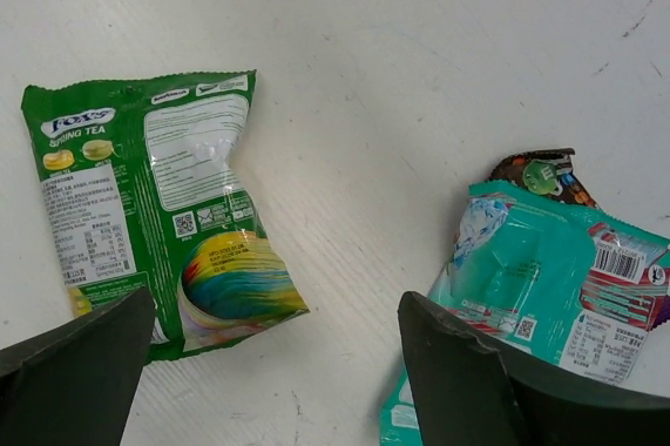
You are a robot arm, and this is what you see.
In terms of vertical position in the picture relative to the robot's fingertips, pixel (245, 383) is further down.
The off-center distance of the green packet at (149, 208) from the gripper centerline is 70 millimetres to the left.
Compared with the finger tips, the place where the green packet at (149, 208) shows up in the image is higher.
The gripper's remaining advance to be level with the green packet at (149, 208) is 87 millimetres.
